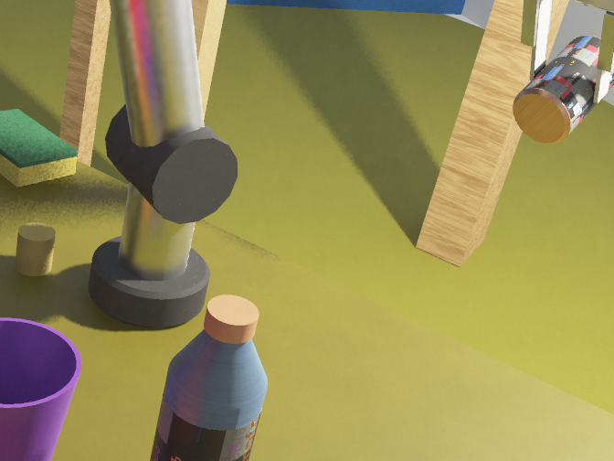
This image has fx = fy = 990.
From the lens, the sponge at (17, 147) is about 96.2 centimetres away.
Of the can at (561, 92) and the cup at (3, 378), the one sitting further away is the can.
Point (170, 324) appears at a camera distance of 80.6 centimetres.
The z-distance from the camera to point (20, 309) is 78.9 centimetres.
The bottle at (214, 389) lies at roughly 56.7 centimetres from the camera.
